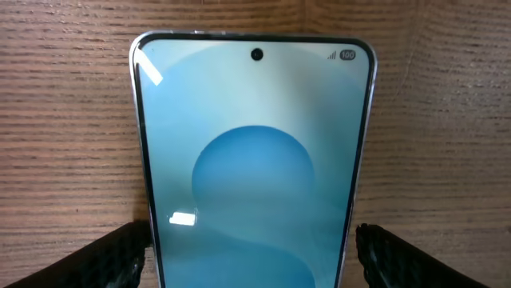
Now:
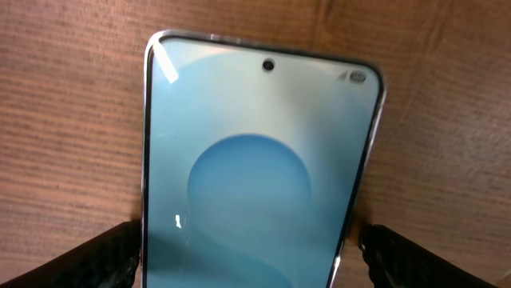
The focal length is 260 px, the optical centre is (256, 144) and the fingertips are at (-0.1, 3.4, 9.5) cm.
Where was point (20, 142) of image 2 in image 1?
[30, 174]
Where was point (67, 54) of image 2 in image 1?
[58, 77]
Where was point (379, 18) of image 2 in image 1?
out of view
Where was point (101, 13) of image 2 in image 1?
[85, 27]
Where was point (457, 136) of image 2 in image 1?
[460, 87]
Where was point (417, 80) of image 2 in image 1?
[413, 38]
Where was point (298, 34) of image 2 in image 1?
[288, 14]
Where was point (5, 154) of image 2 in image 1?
[19, 189]
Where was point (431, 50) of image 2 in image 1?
[423, 5]
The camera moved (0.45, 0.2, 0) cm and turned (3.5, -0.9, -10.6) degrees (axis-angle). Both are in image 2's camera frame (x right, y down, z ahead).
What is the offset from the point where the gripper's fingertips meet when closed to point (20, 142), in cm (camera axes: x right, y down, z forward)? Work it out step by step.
Same point in image 1: (30, 174)
Lens distortion: small
Corrected for the turn = (30, 174) rotated by (-3.5, 0.9, 10.6) degrees = (33, 148)
Shift in x = 33 − 20 = 13 px
Pixels from centre = 33 − 256 = -223 px
Depth = (focal length × move right − pixels from centre × move ahead) ÷ shift = (260 × 0.45 − (-223) × 0) ÷ 13 = (117 − 0) ÷ 13 = 117 ÷ 13 = 9.0 cm
Right of the camera = (x − centre x) × depth ÷ focal length = (20 − 256) × 9.0 ÷ 260 = -8.2 cm
Down from the camera = (y − centre y) × depth ÷ focal length = (142 − 144) × 9.0 ÷ 260 = -0.1 cm
Offset = (right, down, depth) − fingertips = (-8.2, -0.1, 9.0) − (-0.1, 3.4, 9.5) = (-8.1, -3.5, -0.5) cm
Between the fingers? no
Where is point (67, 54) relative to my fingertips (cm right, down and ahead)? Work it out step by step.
Same point in image 1: (58, 77)
Lens distortion: small
Corrected for the turn = (58, 77) rotated by (-3.5, 0.9, 10.6) degrees = (81, 61)
Shift in x = 81 − 67 = 14 px
Pixels from centre = 81 − 256 = -175 px
Depth = (focal length × move right − pixels from centre × move ahead) ÷ shift = (260 × 0.45 − (-175) × 0) ÷ 14 = (117 − 0) ÷ 14 = 117 ÷ 14 = 8.4 cm
Right of the camera = (x − centre x) × depth ÷ focal length = (67 − 256) × 8.4 ÷ 260 = -6.1 cm
Down from the camera = (y − centre y) × depth ÷ focal length = (54 − 144) × 8.4 ÷ 260 = -2.9 cm
Offset = (right, down, depth) − fingertips = (-6.1, -2.9, 8.4) − (-0.1, 3.4, 9.5) = (-6.0, -6.3, -1.1) cm
Between the fingers? no
